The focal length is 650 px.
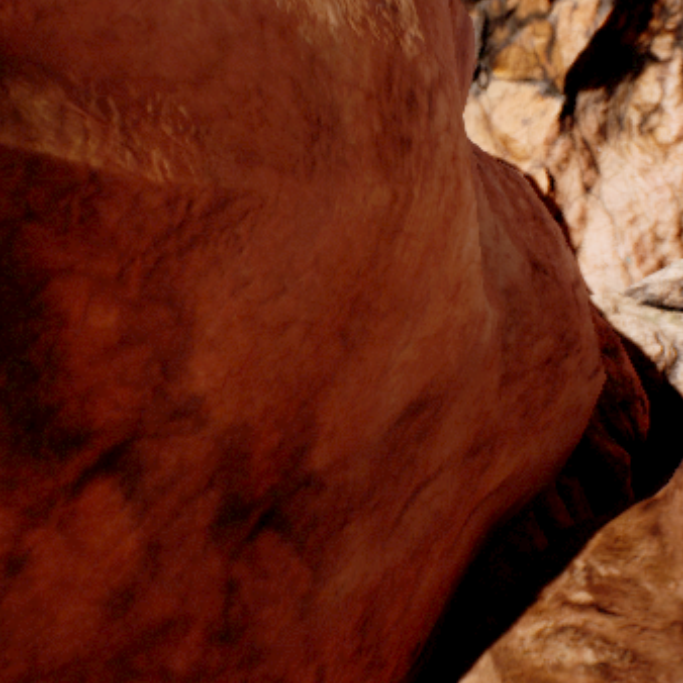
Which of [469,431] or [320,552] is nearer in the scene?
[320,552]

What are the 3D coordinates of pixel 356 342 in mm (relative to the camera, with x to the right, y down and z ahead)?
(102, -9, 3756)

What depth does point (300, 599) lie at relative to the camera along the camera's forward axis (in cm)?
436

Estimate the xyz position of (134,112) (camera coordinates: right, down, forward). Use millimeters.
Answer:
(-655, -741, 2066)

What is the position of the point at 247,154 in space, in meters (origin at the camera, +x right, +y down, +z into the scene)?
(-0.35, -0.73, 2.47)

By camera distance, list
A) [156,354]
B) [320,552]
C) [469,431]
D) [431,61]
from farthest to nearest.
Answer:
[469,431], [320,552], [431,61], [156,354]

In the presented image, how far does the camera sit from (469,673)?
6.45 metres

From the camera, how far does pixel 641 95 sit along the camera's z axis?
21592 mm

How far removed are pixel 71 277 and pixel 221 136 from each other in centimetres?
73

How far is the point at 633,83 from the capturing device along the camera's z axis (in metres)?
21.6

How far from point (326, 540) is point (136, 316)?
2.57m

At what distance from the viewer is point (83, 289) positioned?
2179 millimetres

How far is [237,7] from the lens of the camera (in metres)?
2.40

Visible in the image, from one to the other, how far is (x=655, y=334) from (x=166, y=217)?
20.4m

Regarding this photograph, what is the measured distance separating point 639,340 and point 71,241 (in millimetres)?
20204

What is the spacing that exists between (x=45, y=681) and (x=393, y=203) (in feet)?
9.12

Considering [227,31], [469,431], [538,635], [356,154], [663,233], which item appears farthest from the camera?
[663,233]

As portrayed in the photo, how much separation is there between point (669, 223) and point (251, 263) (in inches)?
875

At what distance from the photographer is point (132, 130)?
2064mm

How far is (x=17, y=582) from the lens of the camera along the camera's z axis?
8.92 ft

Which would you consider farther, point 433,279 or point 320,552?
point 320,552

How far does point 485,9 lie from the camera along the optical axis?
20.9 metres
